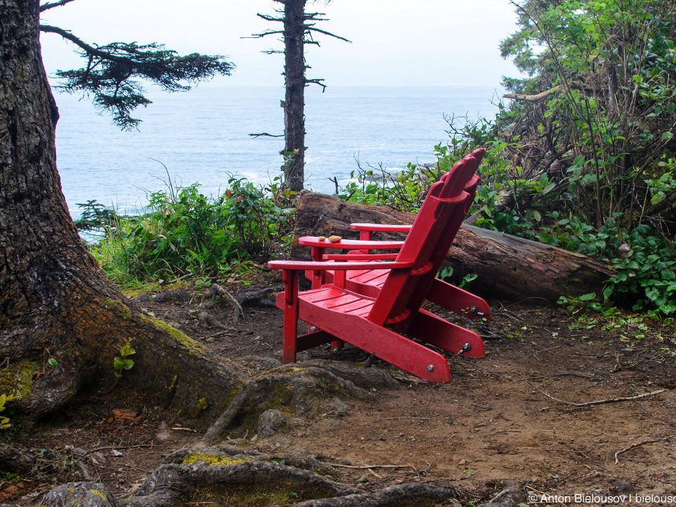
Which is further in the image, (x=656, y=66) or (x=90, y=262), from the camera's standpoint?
(x=656, y=66)

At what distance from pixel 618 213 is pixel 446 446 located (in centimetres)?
318

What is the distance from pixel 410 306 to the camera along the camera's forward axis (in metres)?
3.40

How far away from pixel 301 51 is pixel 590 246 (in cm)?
577

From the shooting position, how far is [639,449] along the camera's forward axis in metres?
2.16

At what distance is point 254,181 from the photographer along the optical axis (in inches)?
289

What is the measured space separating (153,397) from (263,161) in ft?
57.0

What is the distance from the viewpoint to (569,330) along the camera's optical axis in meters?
4.04

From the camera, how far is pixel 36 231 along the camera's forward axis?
2.64 metres

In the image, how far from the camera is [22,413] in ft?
7.82

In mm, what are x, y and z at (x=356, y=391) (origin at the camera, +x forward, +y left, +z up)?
(2802, -95, -724)

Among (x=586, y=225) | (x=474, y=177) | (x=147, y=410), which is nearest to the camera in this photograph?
(x=147, y=410)

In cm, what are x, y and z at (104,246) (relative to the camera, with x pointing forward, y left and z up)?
(701, 307, 9)

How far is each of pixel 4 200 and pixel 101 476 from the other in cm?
138

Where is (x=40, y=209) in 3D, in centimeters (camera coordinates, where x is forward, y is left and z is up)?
(266, 149, 22)

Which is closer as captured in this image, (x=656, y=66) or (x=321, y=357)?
(x=321, y=357)

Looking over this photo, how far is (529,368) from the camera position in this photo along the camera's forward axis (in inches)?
131

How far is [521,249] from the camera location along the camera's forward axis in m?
4.41

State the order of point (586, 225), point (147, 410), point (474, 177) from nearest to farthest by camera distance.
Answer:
point (147, 410)
point (474, 177)
point (586, 225)

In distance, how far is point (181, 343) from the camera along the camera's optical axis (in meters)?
2.83

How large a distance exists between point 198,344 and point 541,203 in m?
3.66

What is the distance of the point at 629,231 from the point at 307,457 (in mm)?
3762
